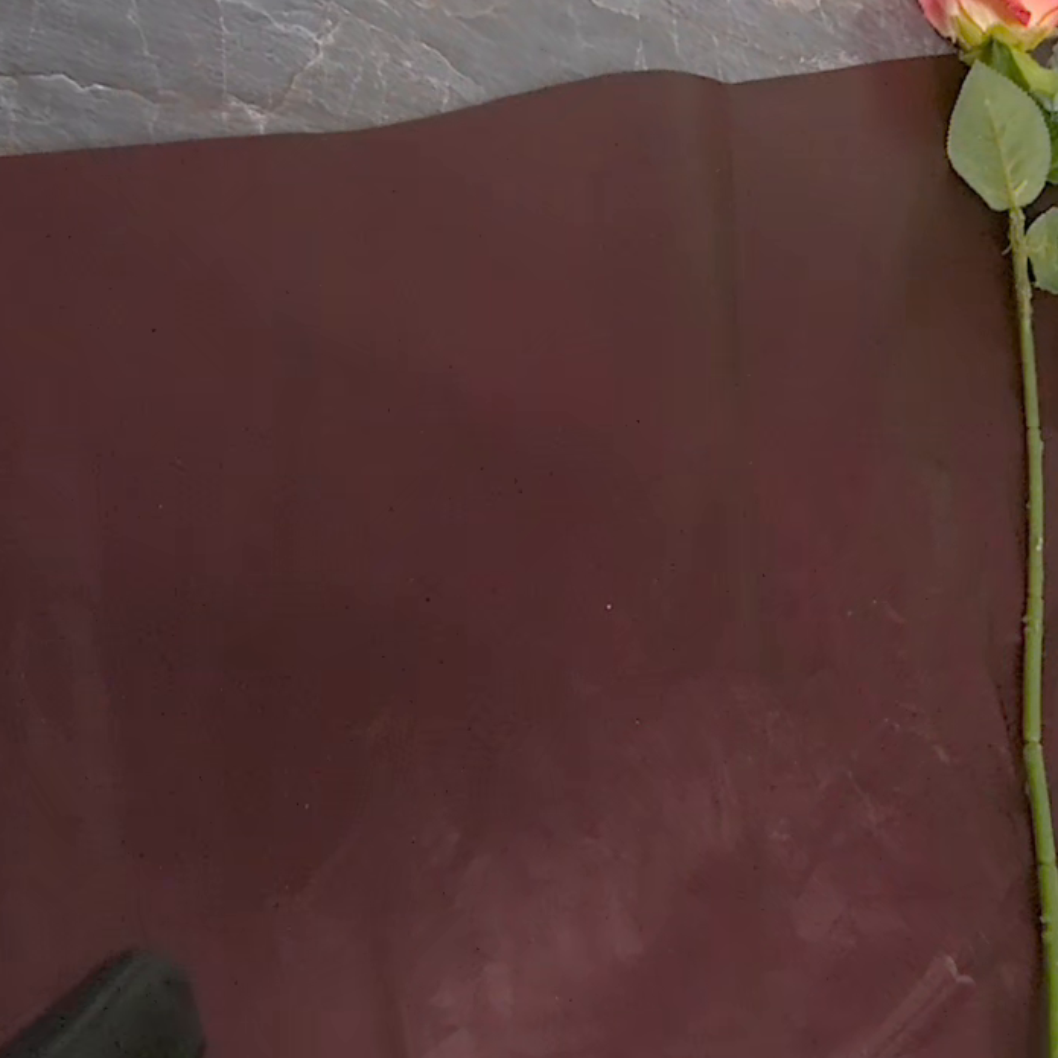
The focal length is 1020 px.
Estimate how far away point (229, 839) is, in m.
0.209
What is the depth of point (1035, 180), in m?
0.422
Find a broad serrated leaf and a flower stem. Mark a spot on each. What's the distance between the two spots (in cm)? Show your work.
Broad serrated leaf: at (991, 130), depth ≈ 42.7 cm
Flower stem: at (1032, 649), depth ≈ 33.9 cm
Difference in the image plane ≈ 18.6 cm
Depth difference = 42.7 − 33.9 = 8.8 cm
Total distance = √(difference in the image plane² + depth difference²) = √(18.6² + 8.8²) = 20.6 cm
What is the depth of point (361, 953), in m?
0.212
